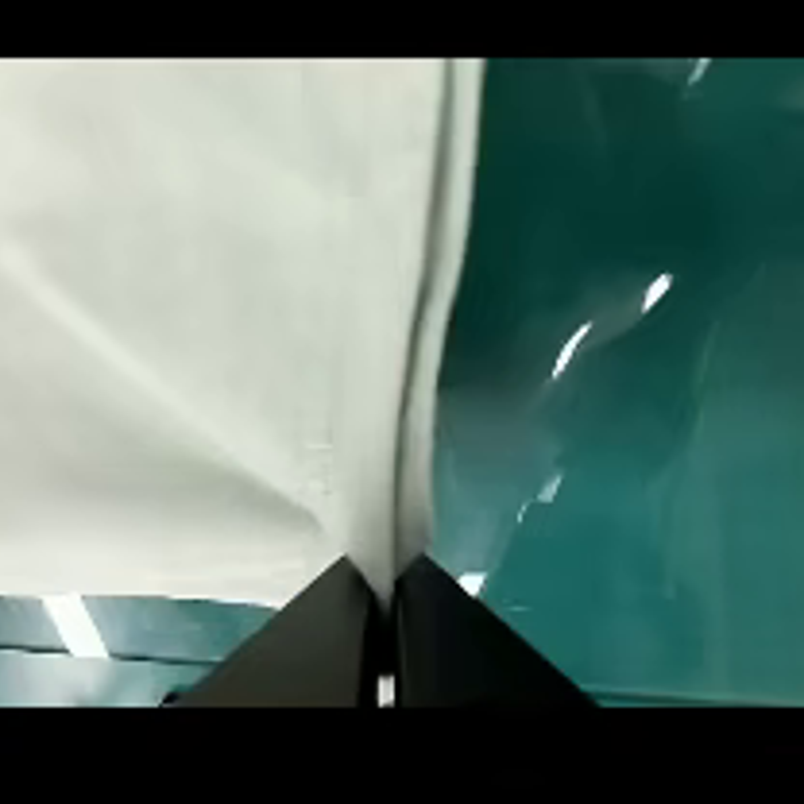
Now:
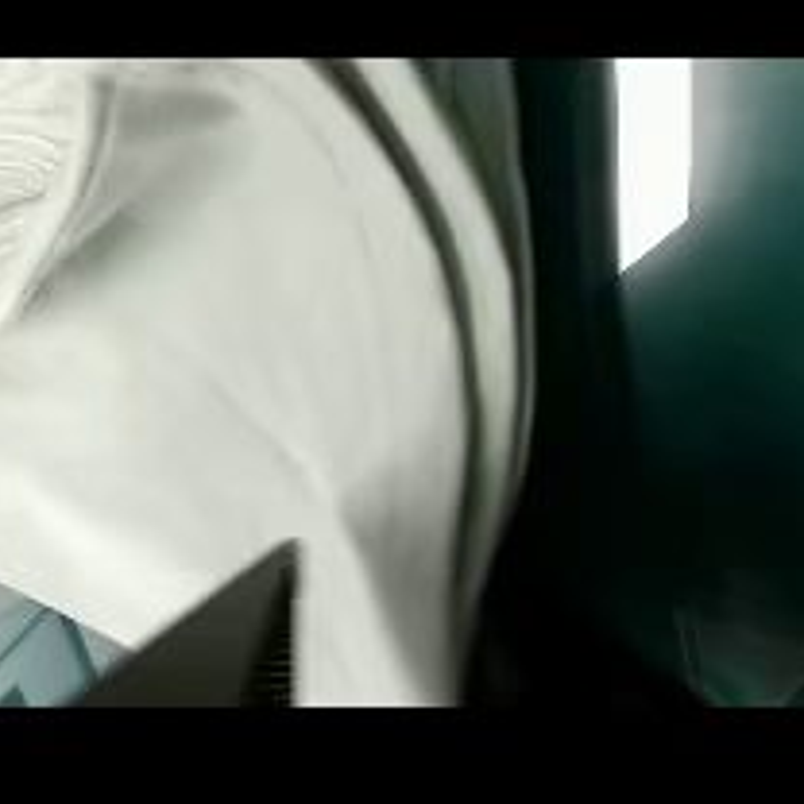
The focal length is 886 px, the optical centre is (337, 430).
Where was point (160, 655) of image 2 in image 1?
on the gripper
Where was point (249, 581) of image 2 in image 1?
on the gripper
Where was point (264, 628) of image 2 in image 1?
on the gripper
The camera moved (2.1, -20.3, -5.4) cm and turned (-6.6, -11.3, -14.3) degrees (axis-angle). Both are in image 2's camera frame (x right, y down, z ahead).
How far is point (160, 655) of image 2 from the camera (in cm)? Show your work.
In image 1: it moves with the camera, so can't triangulate
Estimated depth ≈ 11.6 cm
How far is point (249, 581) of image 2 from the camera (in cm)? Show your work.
In image 1: it moves with the camera, so can't triangulate
Estimated depth ≈ 14.3 cm
